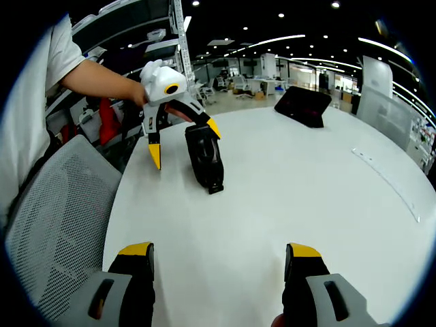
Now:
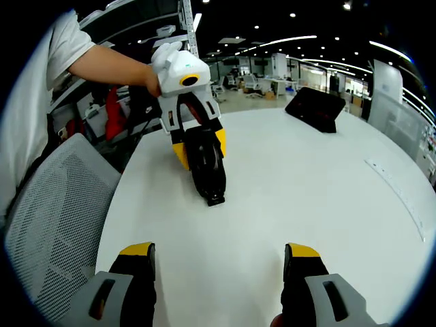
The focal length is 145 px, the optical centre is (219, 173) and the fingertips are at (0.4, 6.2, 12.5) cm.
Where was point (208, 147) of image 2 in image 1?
[207, 141]
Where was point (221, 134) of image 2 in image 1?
[217, 132]
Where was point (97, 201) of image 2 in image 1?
[100, 200]
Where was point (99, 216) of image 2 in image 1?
[102, 214]
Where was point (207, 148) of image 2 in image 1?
[206, 142]
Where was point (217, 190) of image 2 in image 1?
[216, 179]
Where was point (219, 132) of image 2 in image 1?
[214, 129]
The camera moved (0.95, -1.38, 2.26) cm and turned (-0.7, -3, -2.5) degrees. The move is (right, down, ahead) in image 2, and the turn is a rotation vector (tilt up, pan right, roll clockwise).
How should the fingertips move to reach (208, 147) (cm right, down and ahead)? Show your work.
In image 1: (207, 141)
Lens distortion: small
With the camera's turn undone = (207, 141) rotated by (0.7, 3, 2.5) degrees = (216, 139)
Shift in x = 216 − 208 = 8 px, too small to triangulate
Depth ≈ 18.0 cm
Right of the camera ≈ -1.5 cm
Down from the camera ≈ -3.3 cm
From the fingertips = (right, down, depth) − fingertips = (-1.5, -3.3, 18.0) − (0.4, 6.2, 12.5) = (-1.9, -9.5, 5.5) cm
Between the fingers? no
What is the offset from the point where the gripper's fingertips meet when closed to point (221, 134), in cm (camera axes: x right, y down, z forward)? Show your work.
In image 1: (217, 132)
Lens distortion: small
With the camera's turn undone = (217, 132) rotated by (0.7, 3, 2.5) degrees = (226, 130)
Shift in x = 226 − 221 = 5 px, too small to triangulate
Depth ≈ 24.2 cm
Right of the camera ≈ 0.4 cm
Down from the camera ≈ -6.7 cm
From the fingertips = (right, down, depth) − fingertips = (0.4, -6.7, 24.2) − (0.4, 6.2, 12.5) = (0.0, -12.9, 11.7) cm
Between the fingers? no
